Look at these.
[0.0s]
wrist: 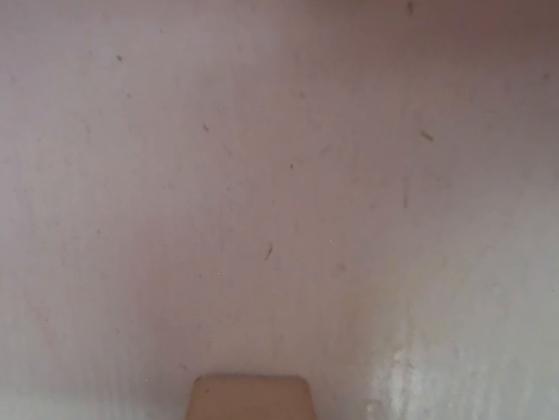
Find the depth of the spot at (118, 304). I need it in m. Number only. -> 0.097
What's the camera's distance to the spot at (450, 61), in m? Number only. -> 0.087
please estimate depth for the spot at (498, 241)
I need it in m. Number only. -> 0.091
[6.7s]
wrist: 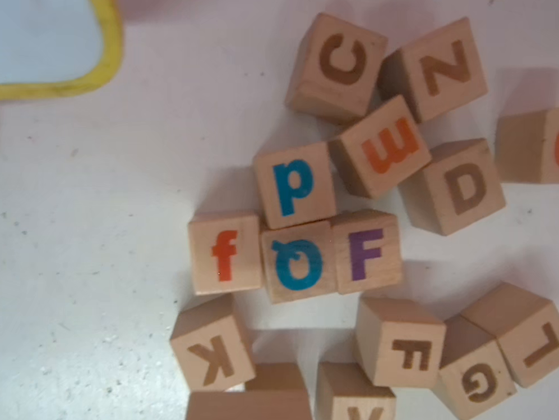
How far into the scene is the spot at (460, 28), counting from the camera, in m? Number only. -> 0.162
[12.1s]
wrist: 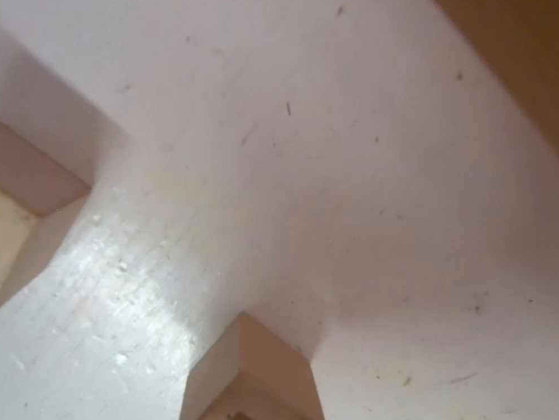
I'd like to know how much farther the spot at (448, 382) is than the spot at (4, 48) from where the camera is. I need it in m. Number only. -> 0.037
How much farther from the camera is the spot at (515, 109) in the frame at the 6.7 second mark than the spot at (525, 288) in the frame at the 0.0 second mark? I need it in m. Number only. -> 0.106
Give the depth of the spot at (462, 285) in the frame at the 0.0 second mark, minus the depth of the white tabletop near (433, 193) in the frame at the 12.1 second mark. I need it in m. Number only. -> -0.020
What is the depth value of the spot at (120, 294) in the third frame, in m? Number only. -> 0.112
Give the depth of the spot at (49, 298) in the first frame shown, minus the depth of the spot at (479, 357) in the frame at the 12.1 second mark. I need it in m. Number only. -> -0.032
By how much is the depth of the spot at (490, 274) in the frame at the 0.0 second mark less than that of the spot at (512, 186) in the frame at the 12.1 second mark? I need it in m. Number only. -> 0.023
